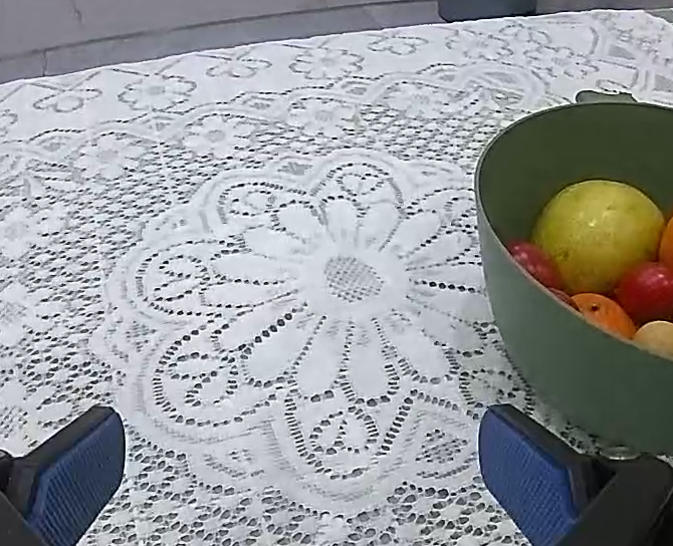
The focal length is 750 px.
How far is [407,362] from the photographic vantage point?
0.340 m

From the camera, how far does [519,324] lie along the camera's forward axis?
0.281m

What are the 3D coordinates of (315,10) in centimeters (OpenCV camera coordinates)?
(-4.8, -65.4, 179.1)

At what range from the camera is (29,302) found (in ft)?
1.207

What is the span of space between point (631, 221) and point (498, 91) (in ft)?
0.827

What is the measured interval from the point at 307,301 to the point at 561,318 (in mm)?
148

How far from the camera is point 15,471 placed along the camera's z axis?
0.102 m

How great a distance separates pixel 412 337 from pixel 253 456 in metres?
0.097

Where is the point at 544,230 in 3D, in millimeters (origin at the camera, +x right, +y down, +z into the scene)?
(99, -20, 348)

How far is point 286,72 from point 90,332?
0.996 feet

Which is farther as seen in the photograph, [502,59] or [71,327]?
[502,59]

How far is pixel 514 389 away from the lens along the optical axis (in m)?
0.327

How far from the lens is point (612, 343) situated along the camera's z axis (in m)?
0.239

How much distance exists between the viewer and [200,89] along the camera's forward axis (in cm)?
55.6

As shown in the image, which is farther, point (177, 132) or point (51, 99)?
point (51, 99)

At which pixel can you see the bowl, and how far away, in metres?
(599, 374), 0.254 metres

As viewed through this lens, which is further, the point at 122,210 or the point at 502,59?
the point at 502,59

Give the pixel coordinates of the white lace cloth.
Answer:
[96, 274]

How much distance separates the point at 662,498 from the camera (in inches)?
3.45
